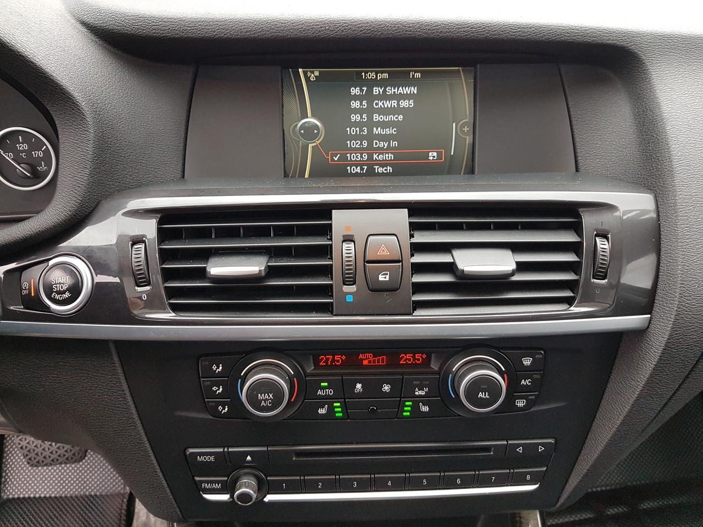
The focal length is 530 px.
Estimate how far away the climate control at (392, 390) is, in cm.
32.9
